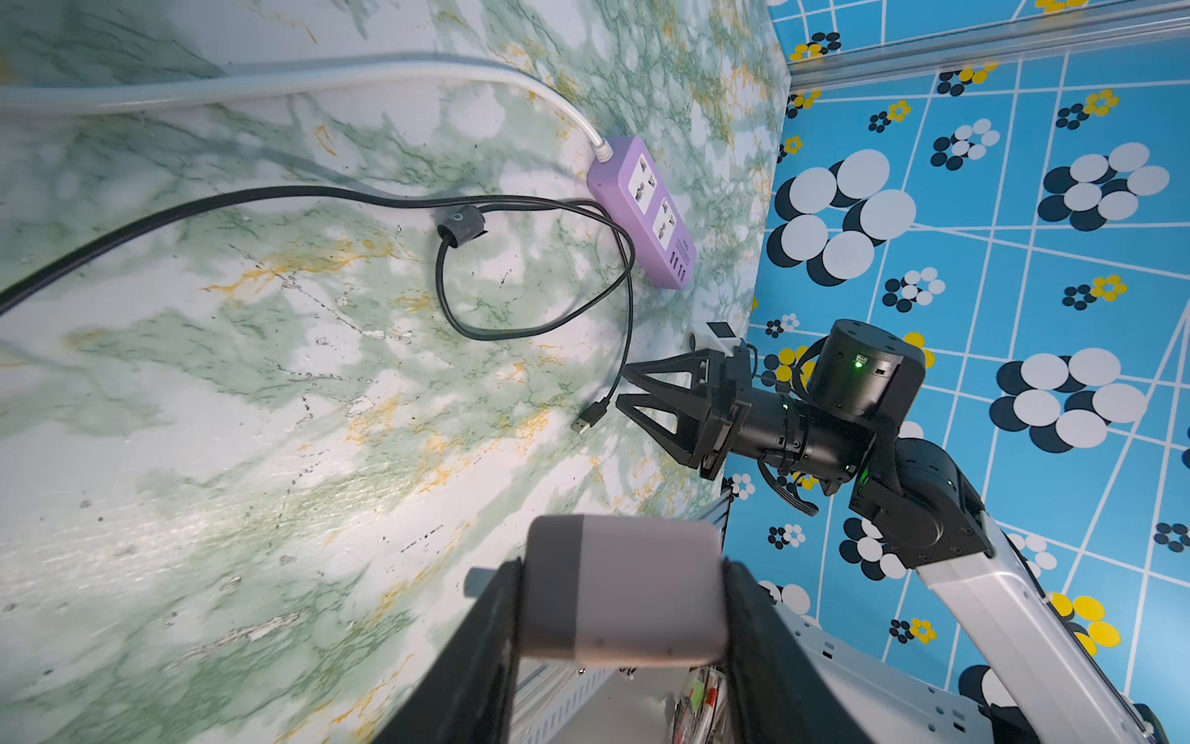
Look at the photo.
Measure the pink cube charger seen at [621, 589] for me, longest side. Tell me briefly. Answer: The maximum extent of the pink cube charger seen at [621, 589] is roughly 4.2 centimetres.
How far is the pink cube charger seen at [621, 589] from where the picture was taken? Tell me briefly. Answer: The camera sees the pink cube charger seen at [621, 589] at a depth of 8.4 centimetres.
